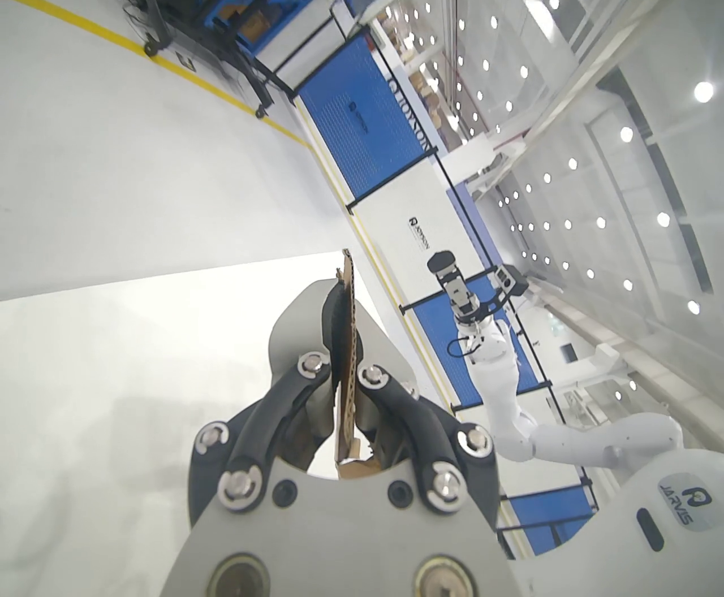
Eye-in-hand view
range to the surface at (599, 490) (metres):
2.985
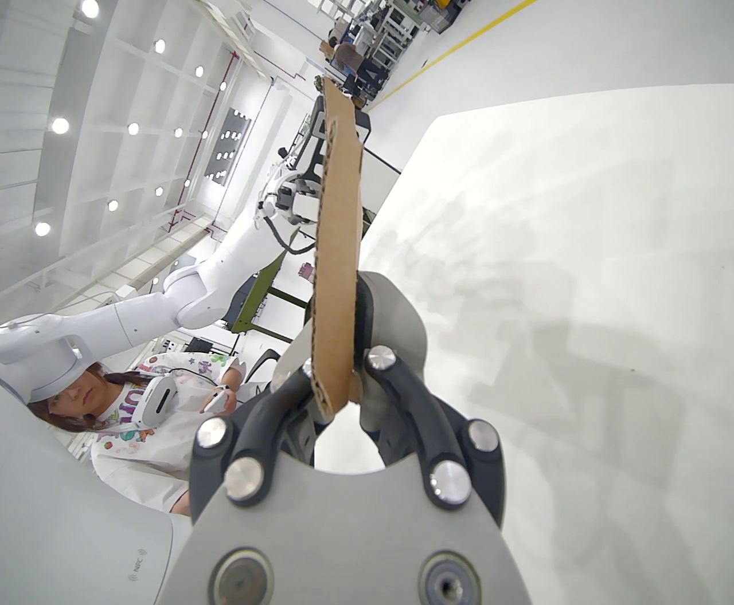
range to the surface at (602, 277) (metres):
0.177
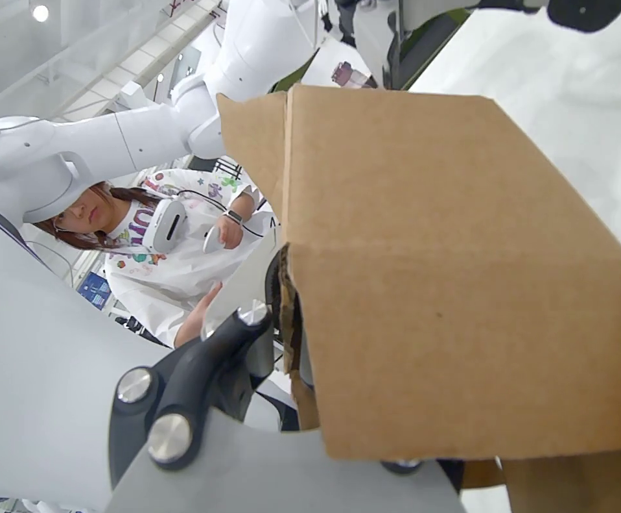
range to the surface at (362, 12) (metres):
0.135
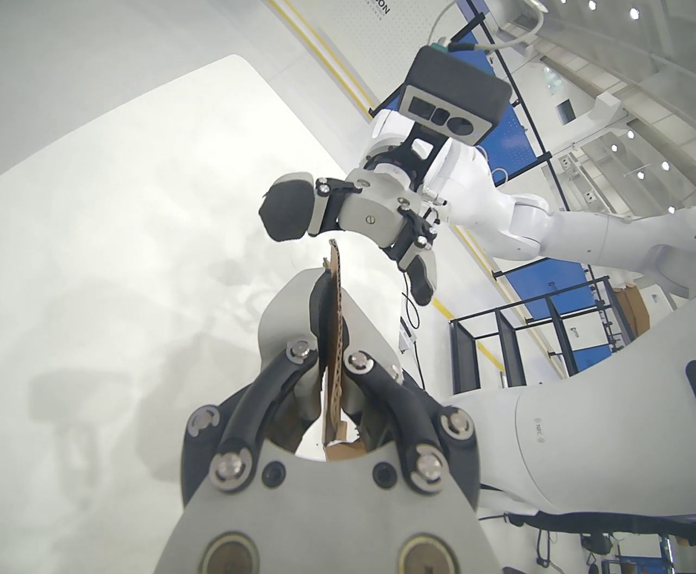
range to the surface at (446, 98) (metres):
0.155
